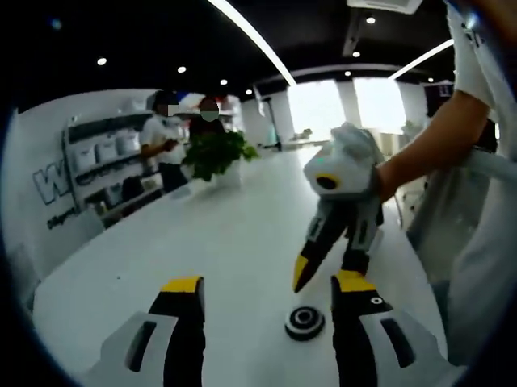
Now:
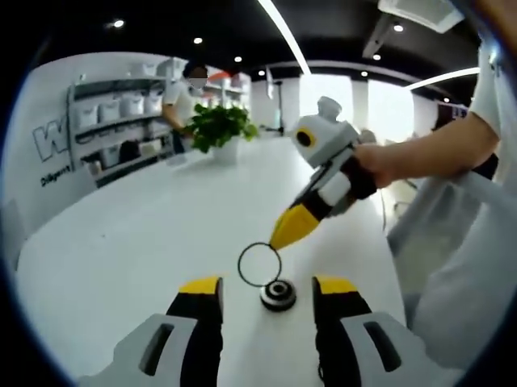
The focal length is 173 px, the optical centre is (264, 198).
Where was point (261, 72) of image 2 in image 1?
[248, 92]
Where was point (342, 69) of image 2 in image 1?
[326, 73]
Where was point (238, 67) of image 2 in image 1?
[225, 90]
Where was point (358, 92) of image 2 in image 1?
[345, 93]
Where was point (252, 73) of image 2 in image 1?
[240, 94]
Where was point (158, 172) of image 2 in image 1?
[164, 206]
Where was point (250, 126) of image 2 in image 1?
[248, 148]
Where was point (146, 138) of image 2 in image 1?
[146, 173]
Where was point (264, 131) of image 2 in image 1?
[262, 149]
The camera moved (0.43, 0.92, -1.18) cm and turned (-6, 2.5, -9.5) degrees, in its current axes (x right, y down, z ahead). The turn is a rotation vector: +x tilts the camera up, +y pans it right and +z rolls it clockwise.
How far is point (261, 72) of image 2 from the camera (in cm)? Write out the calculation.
Same point in image 1: (248, 92)
Lens distortion: too large to triangulate
Depth ~ 421.3 cm
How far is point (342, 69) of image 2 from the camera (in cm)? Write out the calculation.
Same point in image 1: (326, 73)
Lens distortion: too large to triangulate
Depth ~ 359.4 cm
